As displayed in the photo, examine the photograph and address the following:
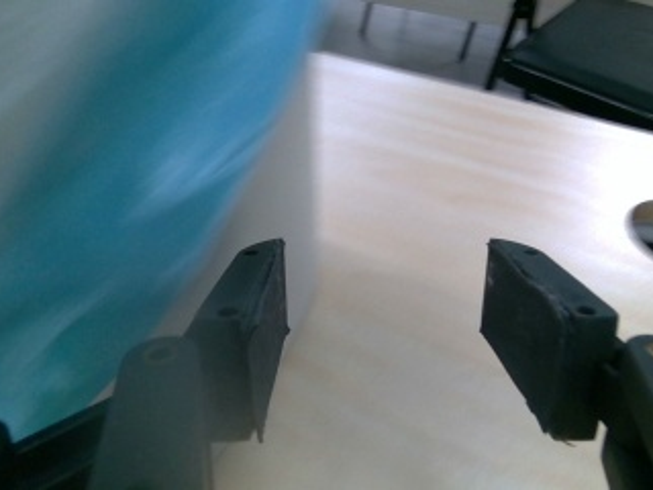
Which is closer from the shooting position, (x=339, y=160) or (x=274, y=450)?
(x=274, y=450)

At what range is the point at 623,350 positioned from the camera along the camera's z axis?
0.218ft

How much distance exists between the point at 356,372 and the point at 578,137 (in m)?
0.21

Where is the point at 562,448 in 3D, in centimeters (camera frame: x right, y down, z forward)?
(8.5, 7.3, 15.5)

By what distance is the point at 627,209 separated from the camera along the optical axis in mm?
228

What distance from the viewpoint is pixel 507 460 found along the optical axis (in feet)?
0.50

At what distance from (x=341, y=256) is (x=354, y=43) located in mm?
1758

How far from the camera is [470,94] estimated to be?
0.31 meters

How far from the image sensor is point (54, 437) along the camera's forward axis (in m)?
0.06

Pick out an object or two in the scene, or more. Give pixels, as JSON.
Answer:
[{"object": "blue band", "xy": [70, 154]}]

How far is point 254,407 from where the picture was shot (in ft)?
0.25

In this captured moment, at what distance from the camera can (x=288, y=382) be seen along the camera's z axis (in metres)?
0.18

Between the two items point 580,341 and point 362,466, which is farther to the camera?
point 362,466

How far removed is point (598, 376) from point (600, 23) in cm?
108.6

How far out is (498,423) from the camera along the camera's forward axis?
16.2cm

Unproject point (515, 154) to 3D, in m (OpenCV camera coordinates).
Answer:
(0.114, -0.055, 0.262)

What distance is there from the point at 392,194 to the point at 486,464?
0.14m
